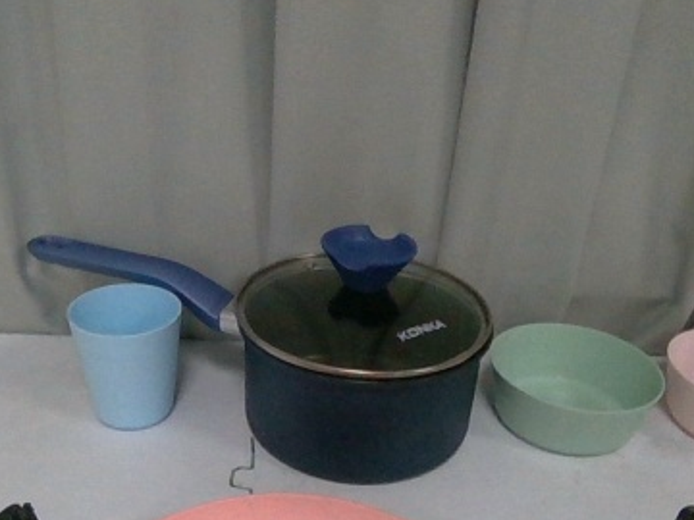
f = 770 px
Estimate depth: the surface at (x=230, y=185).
Close to 55.8 cm.
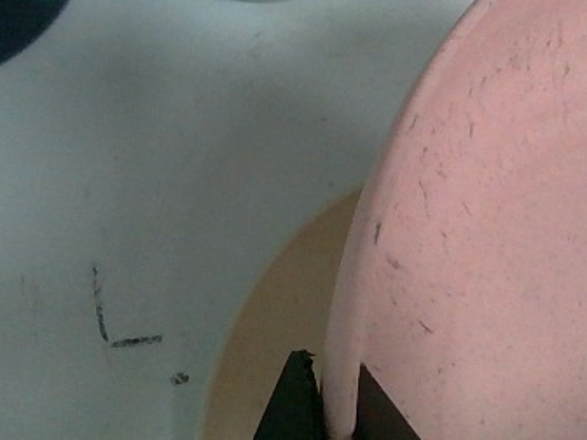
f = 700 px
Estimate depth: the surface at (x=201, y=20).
Close to 28.8 cm.
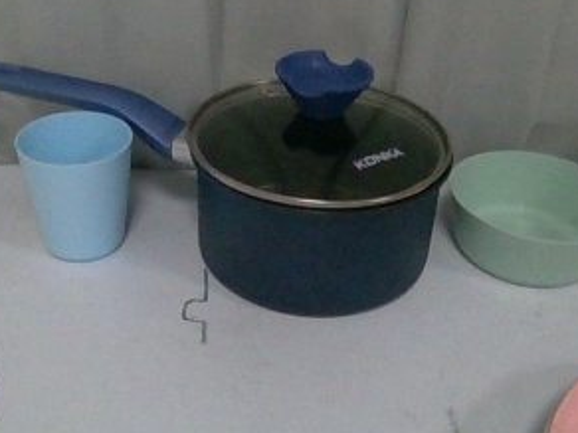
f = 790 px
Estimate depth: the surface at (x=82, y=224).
Close to 51.5 cm.
